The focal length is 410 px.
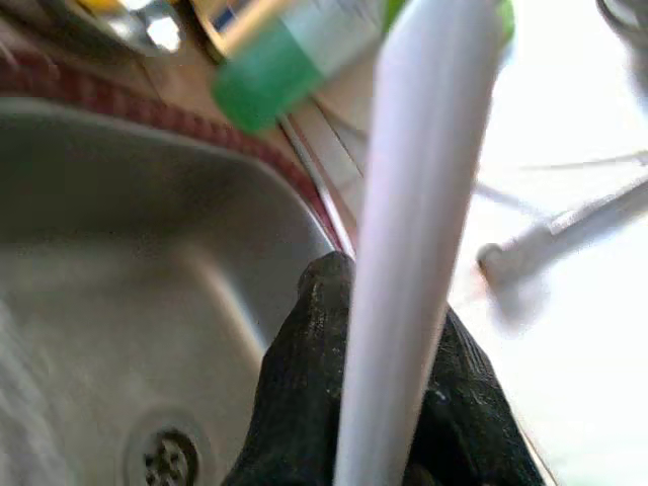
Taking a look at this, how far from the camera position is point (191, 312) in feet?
1.31

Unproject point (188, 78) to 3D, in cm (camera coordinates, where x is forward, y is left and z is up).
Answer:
(30.0, 9.5, 11.6)

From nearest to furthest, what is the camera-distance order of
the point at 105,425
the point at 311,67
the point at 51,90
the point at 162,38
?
the point at 51,90 → the point at 162,38 → the point at 105,425 → the point at 311,67

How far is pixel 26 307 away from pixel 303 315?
0.29 m

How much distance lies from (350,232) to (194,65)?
21.2cm

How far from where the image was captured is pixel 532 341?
1.388ft

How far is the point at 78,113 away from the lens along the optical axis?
21.5cm

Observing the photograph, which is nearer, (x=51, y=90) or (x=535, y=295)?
(x=51, y=90)

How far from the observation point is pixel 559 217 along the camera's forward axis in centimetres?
40.0

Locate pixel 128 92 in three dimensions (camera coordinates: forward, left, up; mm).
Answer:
(232, 108, 81)

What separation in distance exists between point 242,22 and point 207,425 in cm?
33.7

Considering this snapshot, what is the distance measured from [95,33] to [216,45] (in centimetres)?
16.2

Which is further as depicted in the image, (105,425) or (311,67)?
(311,67)

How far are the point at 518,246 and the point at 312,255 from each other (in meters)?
0.21

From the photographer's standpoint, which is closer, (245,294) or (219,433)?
(219,433)

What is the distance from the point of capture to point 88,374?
11.55 inches

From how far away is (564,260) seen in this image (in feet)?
1.34

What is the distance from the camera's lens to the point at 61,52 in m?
0.20

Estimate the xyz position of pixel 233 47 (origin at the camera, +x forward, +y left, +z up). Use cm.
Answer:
(34.6, 7.2, 16.0)

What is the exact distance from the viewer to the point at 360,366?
0.183ft

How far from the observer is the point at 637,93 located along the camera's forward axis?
1.275ft

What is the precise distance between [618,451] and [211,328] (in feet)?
1.38

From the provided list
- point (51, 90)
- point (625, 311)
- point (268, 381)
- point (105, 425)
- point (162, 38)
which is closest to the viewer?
point (268, 381)
